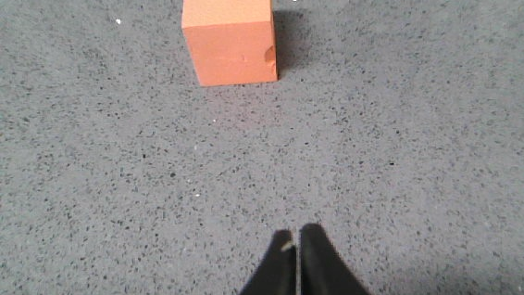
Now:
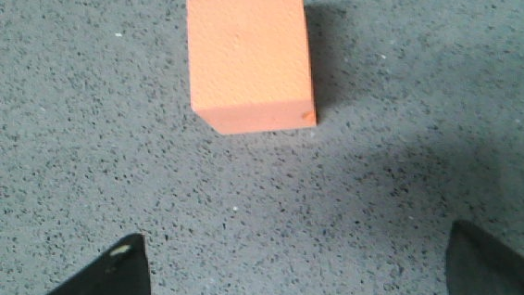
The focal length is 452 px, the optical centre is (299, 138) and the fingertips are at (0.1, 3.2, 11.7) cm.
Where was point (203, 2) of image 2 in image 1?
out of view
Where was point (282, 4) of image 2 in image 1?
out of view
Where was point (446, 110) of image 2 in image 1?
[377, 71]
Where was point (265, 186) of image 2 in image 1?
[232, 120]
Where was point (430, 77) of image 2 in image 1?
[365, 51]
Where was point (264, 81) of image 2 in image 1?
[235, 12]
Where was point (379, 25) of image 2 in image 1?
[327, 22]
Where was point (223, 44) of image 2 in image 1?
out of view
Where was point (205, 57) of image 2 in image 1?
[195, 0]
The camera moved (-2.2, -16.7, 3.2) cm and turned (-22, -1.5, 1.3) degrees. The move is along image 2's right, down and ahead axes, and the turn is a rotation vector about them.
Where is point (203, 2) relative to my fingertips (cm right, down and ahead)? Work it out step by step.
Same point in image 1: out of view, so can't triangulate
Depth ~ 23.5 cm
Right of the camera = (x - centre x) * depth / focal length = (203 - 299) * 23.5 / 452 = -5.0 cm
Down from the camera = (y - centre y) * depth / focal length = (2 - 138) * 23.5 / 452 = -7.1 cm
From the fingertips = (right, down, depth) - fingertips = (-5.0, -7.1, 23.5) - (0.1, 3.2, 11.7) = (-5.1, -10.3, 11.8) cm
Is that point where the fingertips would close? no
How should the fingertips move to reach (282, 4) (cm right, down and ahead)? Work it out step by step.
Same point in image 1: out of view, so can't triangulate
Depth ~ 23.1 cm
Right of the camera = (x - centre x) * depth / focal length = (282 - 299) * 23.1 / 452 = -0.9 cm
Down from the camera = (y - centre y) * depth / focal length = (4 - 138) * 23.1 / 452 = -6.8 cm
From the fingertips = (right, down, depth) - fingertips = (-0.9, -6.8, 23.1) - (0.1, 3.2, 11.7) = (-1.0, -10.0, 11.4) cm
Is that point where the fingertips would close? no
